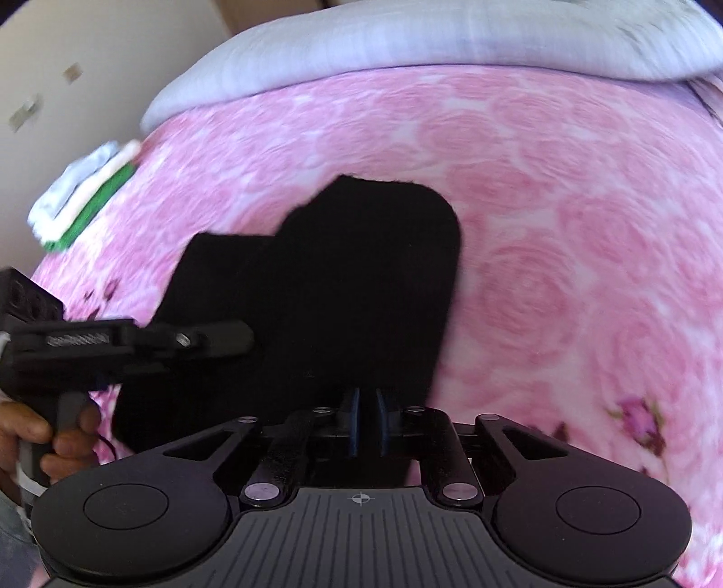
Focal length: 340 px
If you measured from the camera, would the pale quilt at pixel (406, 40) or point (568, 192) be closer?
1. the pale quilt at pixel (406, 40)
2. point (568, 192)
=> 2
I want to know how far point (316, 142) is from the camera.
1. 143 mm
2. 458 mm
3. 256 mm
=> 2
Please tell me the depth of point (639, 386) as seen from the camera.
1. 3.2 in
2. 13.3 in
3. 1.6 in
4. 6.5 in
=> 4
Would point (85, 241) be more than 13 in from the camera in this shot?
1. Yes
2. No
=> 1
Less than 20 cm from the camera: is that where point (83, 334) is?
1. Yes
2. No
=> 1
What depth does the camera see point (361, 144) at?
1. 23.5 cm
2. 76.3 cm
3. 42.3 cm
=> 3
